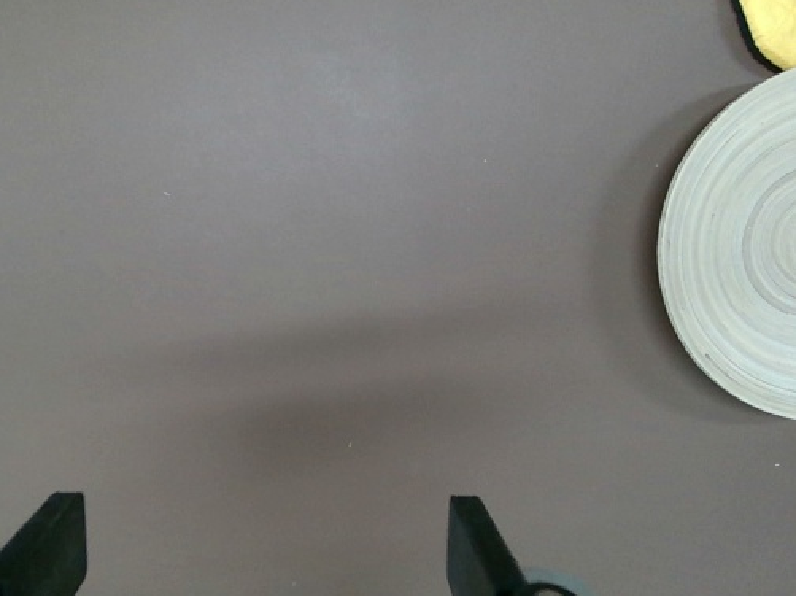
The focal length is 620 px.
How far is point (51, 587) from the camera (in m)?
0.13
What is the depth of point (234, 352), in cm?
55.6
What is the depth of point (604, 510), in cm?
56.3
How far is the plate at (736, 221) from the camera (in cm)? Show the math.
Actual size ≈ 24.9 cm
Edges: (734, 102), (734, 394)
Apparent size = 394 - 102 = 292 px
Distance = focal length × actual size / apparent size = 620 × 24.9 / 292 = 52.9 cm
